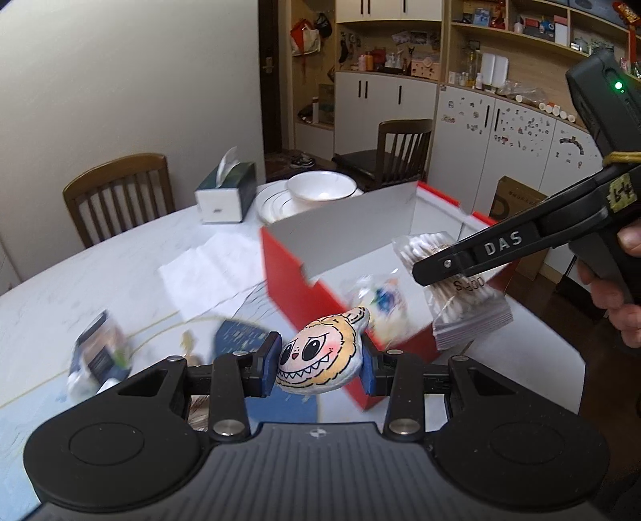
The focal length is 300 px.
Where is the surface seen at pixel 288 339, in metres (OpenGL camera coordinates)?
(-0.034, -0.087, -0.351)

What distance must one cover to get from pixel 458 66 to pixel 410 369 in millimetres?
2263

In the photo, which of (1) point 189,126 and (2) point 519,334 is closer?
(2) point 519,334

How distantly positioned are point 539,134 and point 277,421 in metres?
1.89

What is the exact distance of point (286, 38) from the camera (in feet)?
7.71

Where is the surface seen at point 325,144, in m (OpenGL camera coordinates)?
(0.078, 1.189, -2.759)

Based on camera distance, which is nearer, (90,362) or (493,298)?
(493,298)

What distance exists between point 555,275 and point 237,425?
83.44 inches

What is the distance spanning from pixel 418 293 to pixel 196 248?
0.37 m

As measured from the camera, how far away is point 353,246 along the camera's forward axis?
1.487 ft

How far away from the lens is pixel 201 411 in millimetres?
241

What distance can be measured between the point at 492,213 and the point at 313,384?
73.08 inches

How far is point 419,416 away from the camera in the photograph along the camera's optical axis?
0.204ft

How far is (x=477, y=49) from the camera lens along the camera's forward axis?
145.8 cm

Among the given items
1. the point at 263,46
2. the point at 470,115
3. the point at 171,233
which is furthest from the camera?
the point at 263,46

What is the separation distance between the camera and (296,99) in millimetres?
2803

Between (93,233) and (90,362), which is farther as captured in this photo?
(93,233)

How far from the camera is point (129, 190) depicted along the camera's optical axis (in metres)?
1.01

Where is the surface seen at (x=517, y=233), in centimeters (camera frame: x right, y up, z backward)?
(9.3, 1.5, -11.6)

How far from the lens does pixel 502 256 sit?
0.13m

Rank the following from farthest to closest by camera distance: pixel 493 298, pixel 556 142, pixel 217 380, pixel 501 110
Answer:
pixel 501 110
pixel 556 142
pixel 493 298
pixel 217 380

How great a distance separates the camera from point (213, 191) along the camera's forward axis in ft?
1.70

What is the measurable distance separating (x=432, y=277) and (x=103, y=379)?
0.34m
